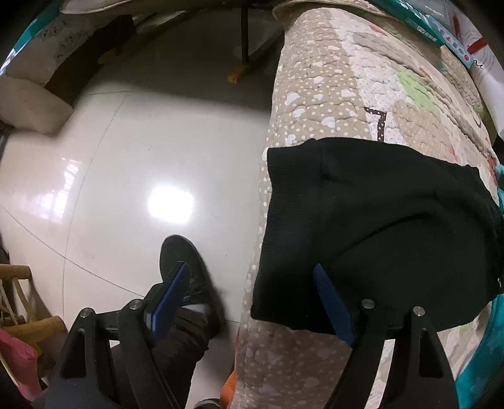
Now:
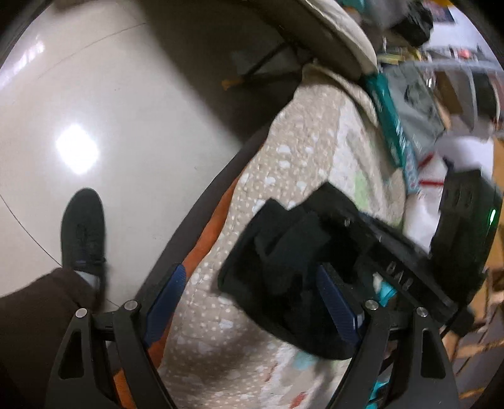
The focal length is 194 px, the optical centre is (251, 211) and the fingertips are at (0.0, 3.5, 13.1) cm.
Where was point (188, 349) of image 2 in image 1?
[257, 360]
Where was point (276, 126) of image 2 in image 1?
[278, 81]
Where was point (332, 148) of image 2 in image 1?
[344, 60]
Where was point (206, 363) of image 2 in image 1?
[277, 374]
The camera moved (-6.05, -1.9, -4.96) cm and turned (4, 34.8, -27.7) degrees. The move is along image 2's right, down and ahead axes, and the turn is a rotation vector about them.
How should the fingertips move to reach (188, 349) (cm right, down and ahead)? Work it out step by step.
Same point in image 1: (257, 360)
Lens distortion: noticeable, but triangulation still works here
Without the rotation = (257, 360) rotated by (-4, -34.8, 27.7) degrees = (7, 387)
Parallax in x = 7 - 188 = -181 px
Pixels from centre = 7 - 251 = -244 px
Depth = (focal length * move right - pixels from centre * move ahead) / parallax = (194 * (-6.05) - (-244) * (-4.96)) / (-181) = (-1173.7 - 1210.24) / (-181) = -2383.94 / (-181) = 13.2 cm
Right of the camera: about -5.5 cm
Down from the camera: about 12.1 cm
Offset = (right, down, depth) - fingertips = (-5.5, 12.1, 13.2) - (0.0, 3.5, 13.1) = (-5.5, 8.6, 0.1) cm
Between the fingers? no
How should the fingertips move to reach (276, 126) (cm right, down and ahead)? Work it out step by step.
Same point in image 1: (278, 81)
Lens distortion: too large to triangulate
Depth by eye: about 27.3 cm
Right of the camera: about 3.8 cm
Down from the camera: about -13.0 cm
Offset = (right, down, depth) - fingertips = (3.8, -13.0, 27.3) - (0.0, 3.5, 13.1) = (3.8, -16.5, 14.2) cm
Between the fingers? no
